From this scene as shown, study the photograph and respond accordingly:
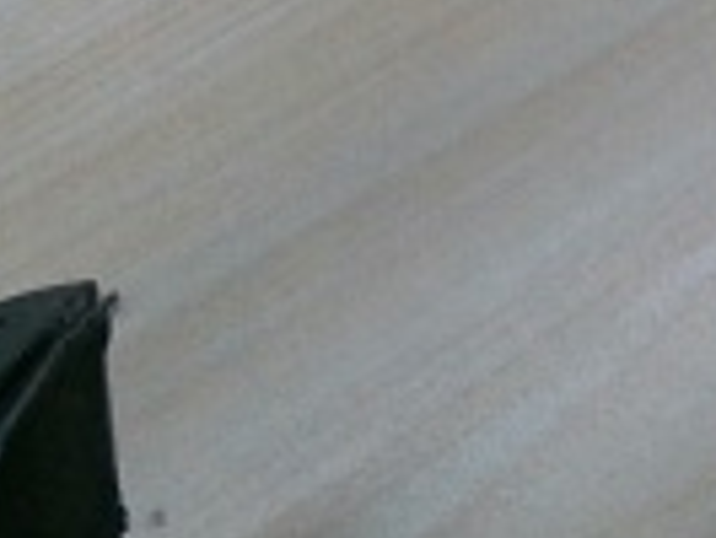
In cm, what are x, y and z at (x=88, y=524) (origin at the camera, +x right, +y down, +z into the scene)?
(-2.0, 1.9, 9.0)

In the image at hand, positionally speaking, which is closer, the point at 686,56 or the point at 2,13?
the point at 686,56

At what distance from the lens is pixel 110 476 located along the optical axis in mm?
94

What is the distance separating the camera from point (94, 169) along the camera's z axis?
14.9 centimetres

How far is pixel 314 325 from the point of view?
0.440ft

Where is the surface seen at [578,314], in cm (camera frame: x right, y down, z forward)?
(2.5, 0.5, 12.9)

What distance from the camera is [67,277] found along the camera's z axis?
5.63 inches

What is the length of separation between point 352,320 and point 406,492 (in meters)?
0.021

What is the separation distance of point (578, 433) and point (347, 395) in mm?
26

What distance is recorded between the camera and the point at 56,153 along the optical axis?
0.497 feet

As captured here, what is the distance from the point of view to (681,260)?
12.9 cm

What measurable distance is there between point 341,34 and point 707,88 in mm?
47

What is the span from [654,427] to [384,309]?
3.3 cm

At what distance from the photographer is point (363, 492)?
0.409 ft

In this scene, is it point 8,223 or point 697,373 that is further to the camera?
point 8,223

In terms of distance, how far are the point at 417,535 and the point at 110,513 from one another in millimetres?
38

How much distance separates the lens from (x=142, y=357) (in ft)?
0.448

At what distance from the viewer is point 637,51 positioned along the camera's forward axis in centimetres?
14.3

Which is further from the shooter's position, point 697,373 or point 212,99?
point 212,99

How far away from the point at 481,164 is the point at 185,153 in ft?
0.122

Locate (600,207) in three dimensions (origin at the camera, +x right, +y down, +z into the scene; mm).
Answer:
(28, -7, 134)
